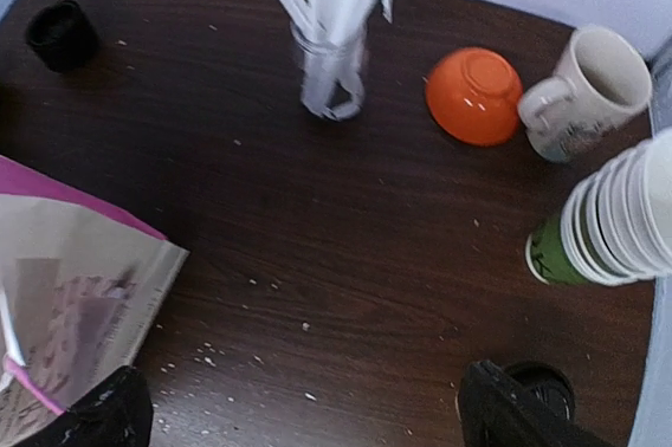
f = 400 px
Prompt: Rotate the picture 90 degrees anticlockwise: which edge, top or bottom, is the orange bowl at (473,91) now closer to?
Response: Top.

Prompt: Drag the mug at (562,128) horizontally toward the nearest side edge of the frame. Which of its sides is at the front, right or left?
Response: Right.

